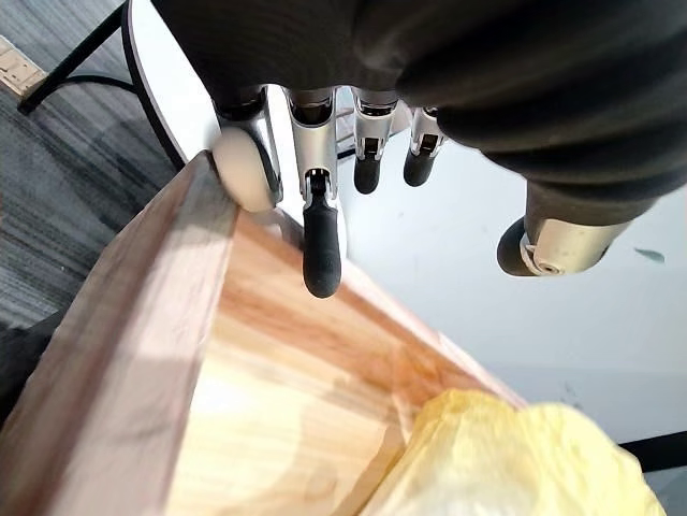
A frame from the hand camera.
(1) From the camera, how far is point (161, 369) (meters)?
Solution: 0.089 m.
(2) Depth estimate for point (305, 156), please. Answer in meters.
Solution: 0.118 m.
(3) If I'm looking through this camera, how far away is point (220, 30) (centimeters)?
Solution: 6.4 cm.
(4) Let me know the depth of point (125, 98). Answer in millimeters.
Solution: 891 mm.
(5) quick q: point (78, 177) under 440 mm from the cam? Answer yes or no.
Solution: No.
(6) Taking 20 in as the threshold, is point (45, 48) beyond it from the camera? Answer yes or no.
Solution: Yes.
